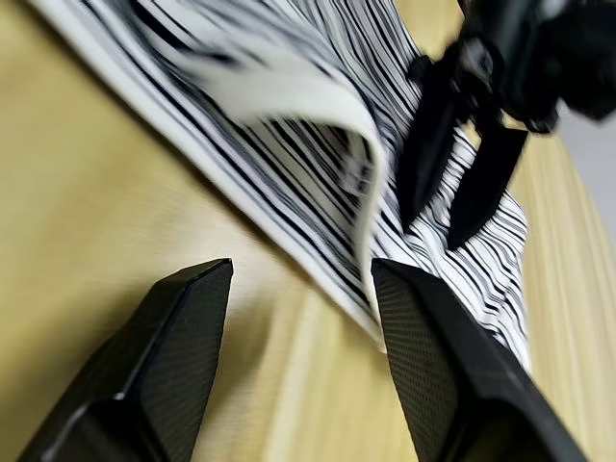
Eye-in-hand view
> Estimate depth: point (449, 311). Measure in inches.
approximately 2.5 inches
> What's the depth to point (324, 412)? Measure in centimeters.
approximately 13.0 centimeters
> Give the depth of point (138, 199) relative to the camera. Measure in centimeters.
approximately 10.3 centimeters
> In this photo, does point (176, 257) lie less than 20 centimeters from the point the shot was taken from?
yes
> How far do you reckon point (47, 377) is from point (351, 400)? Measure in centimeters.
approximately 11.7 centimeters
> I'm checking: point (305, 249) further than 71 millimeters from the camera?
yes
